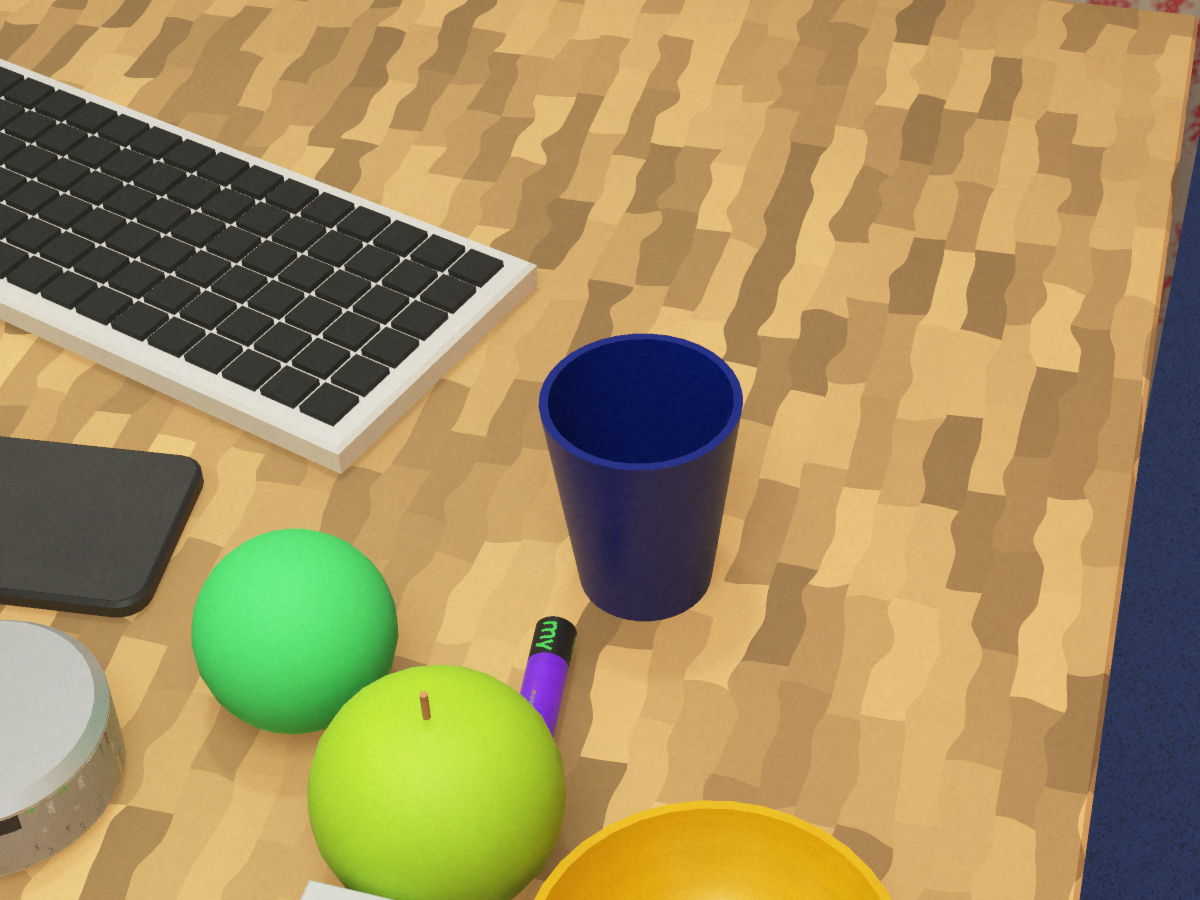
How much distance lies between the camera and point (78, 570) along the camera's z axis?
2.488 ft

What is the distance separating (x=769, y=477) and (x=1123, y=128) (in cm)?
27.2

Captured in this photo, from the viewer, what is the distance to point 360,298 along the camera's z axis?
85.5cm

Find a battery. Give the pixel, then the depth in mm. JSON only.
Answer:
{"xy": [549, 667], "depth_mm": 710}

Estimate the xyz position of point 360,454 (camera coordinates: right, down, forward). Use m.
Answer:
(-0.090, 0.002, 0.805)

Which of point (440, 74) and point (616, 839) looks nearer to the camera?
point (616, 839)

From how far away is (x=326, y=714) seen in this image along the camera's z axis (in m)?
0.682

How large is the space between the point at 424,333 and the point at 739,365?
4.85 inches

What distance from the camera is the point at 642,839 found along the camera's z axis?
646 mm

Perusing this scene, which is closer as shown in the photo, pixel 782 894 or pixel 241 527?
pixel 782 894

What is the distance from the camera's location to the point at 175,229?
34.92 inches

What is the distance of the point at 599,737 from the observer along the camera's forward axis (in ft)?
2.317

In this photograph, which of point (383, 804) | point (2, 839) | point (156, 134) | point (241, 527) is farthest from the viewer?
point (156, 134)

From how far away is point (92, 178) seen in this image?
915 mm

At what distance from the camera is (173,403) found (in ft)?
2.736

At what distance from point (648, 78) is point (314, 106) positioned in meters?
0.153

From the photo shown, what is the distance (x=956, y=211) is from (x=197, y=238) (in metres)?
0.317

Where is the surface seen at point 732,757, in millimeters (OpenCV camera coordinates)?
(43, 100, 698)
